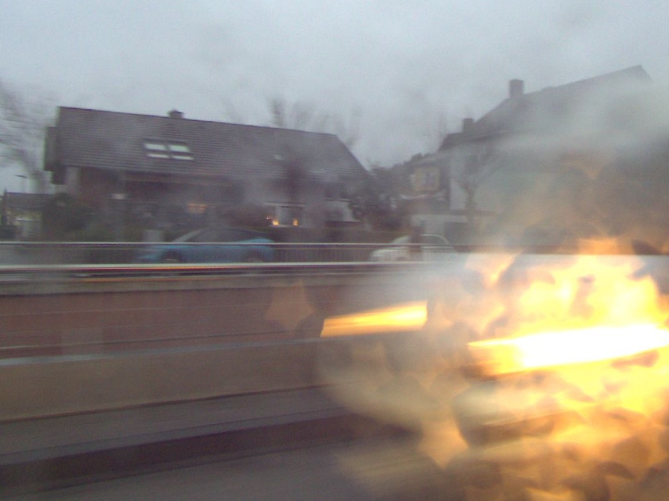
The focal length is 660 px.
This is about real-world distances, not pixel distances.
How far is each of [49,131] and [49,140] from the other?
264 millimetres

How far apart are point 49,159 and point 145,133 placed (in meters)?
22.4

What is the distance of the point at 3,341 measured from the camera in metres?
12.2

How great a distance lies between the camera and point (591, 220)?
415cm

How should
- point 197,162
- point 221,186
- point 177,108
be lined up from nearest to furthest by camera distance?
point 197,162
point 221,186
point 177,108

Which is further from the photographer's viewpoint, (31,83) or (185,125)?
(185,125)

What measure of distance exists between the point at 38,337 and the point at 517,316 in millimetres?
11058

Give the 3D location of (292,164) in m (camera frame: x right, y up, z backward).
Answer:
(-1.08, 2.13, -16.86)

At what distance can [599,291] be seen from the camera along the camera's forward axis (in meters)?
3.27

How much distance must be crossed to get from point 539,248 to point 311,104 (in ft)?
44.3

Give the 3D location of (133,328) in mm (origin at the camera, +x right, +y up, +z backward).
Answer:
(-4025, -1497, -13320)

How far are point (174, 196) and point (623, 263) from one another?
3441 centimetres

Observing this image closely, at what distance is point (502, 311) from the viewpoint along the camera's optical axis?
12.2 feet

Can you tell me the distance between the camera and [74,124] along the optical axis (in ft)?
46.7

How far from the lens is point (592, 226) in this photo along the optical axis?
3.98 meters

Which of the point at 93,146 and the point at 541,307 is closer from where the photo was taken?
the point at 541,307

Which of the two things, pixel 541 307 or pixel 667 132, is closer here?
pixel 541 307

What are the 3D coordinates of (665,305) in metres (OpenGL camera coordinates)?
(1.59, -0.25, -3.15)

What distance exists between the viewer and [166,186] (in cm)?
3593

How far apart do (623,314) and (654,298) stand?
159 millimetres

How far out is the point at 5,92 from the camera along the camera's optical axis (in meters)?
13.3

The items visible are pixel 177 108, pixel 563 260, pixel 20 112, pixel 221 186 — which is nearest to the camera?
pixel 563 260

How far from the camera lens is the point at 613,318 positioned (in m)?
3.18
